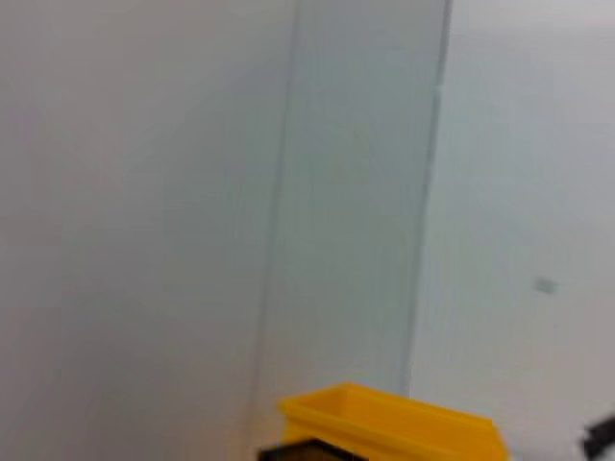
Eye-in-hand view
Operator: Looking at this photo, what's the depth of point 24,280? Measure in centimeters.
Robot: 43.8
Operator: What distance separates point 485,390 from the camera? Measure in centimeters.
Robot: 92.1
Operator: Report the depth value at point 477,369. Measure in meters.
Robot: 0.930
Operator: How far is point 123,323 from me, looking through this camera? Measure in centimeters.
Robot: 51.2
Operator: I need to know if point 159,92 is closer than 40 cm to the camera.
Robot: no
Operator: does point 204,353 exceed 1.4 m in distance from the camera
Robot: no
